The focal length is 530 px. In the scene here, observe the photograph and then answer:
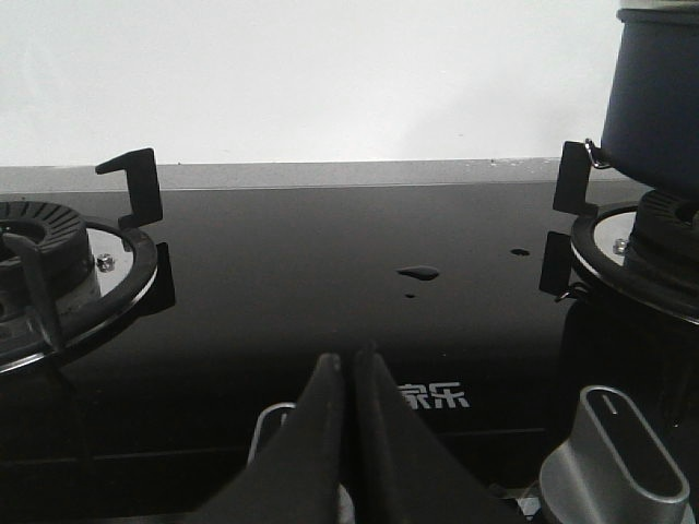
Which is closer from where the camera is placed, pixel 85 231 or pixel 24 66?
pixel 85 231

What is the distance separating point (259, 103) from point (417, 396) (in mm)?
378

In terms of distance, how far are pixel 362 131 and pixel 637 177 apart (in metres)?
0.303

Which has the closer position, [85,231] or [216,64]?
[85,231]

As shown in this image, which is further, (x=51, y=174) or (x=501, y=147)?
(x=501, y=147)

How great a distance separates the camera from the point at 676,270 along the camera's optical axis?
11.72 inches

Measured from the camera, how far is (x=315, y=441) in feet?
0.240

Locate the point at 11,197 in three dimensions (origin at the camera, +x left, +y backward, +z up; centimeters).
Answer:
(27.9, -44.5, 3.4)

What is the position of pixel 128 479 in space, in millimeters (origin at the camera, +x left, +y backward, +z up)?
(77, -186, -83)

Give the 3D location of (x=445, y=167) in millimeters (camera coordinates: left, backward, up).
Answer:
(-95, -536, 70)

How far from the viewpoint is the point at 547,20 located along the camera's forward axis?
52.4 cm

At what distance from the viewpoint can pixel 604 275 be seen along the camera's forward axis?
12.20 inches

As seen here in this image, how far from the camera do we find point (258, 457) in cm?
6.9

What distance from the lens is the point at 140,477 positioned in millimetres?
187

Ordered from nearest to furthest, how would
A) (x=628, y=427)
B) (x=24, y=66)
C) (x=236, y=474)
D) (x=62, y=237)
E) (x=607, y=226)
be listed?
(x=628, y=427)
(x=236, y=474)
(x=62, y=237)
(x=607, y=226)
(x=24, y=66)

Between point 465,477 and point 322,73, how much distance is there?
1.620 ft

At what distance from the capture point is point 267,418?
168mm

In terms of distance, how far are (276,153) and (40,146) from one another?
22.4 cm

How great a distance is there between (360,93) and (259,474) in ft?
1.629

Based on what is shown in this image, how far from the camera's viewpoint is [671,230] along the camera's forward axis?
307 mm

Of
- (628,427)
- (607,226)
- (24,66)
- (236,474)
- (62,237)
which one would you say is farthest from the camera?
(24,66)

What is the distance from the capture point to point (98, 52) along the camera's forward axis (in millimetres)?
490

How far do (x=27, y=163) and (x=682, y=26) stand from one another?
21.40 inches
